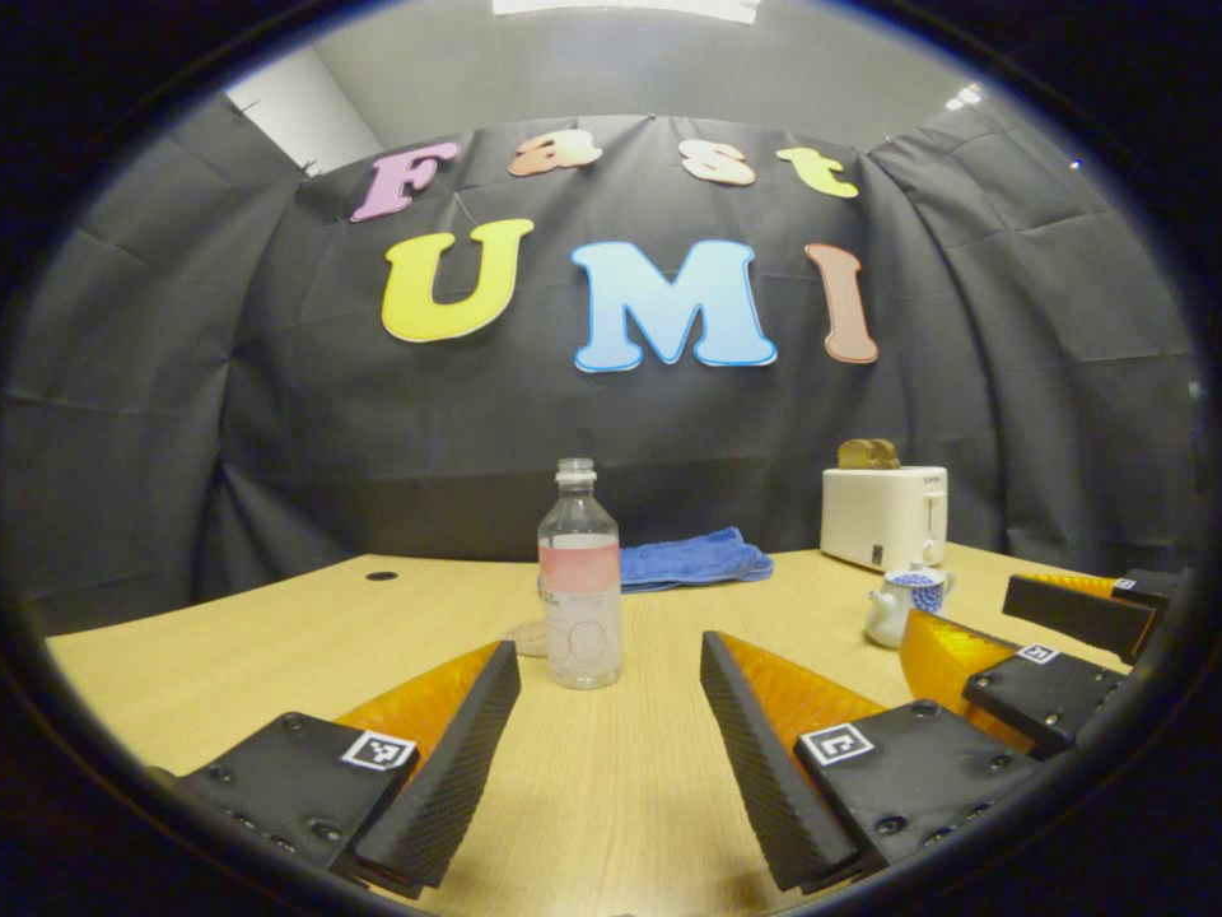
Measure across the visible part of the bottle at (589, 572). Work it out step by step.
Real size ≈ 6.0 cm
Endpoints: (540, 575), (619, 571)
Size in pixels = sqrt((619 - 540)^2 + (575 - 571)^2) = 79 px
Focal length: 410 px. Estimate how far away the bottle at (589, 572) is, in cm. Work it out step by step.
Distance = focal length * real size / size in pixels = 410 * 6.0 / 79 = 31.1 cm
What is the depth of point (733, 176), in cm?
73.1
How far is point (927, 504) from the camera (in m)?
0.44
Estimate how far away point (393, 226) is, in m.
0.76
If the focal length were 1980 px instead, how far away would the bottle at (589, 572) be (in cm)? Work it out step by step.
Distance = focal length * real size / size in pixels = 1980 * 6.0 / 79 = 150.4 cm
